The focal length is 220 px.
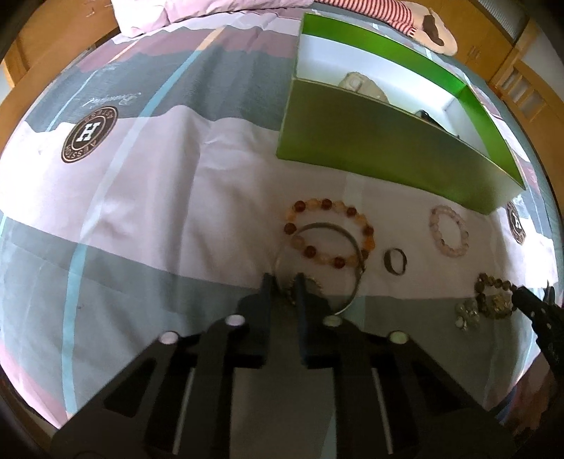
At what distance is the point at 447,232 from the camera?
0.161 meters

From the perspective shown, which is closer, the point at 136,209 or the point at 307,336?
the point at 307,336

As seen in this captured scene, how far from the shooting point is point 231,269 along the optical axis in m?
0.125

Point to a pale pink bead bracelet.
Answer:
(449, 230)

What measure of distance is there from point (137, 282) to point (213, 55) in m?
0.277

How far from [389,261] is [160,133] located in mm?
209

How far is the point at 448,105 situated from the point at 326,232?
337 millimetres

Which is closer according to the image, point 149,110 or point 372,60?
point 149,110

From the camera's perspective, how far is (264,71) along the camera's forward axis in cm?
20.6

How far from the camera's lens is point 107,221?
0.121 meters

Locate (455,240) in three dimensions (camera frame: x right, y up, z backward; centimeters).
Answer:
(16.7, -1.6, -16.0)

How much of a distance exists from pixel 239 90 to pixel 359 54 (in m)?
0.178

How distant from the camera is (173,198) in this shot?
5.27 inches

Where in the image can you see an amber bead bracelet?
[329, 232]

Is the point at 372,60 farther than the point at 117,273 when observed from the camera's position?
Yes

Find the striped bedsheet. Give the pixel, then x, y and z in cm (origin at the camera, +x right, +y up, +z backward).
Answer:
(140, 197), at (-10.2, 1.9, -13.1)

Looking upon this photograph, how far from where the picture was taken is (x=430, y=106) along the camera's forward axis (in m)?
0.248

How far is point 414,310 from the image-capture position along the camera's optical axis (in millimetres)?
131

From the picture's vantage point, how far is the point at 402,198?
0.538ft

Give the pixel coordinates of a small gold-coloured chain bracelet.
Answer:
[310, 282]

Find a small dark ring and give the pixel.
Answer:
(394, 260)

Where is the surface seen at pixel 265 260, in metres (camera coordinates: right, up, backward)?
(-0.010, -0.022, -0.130)
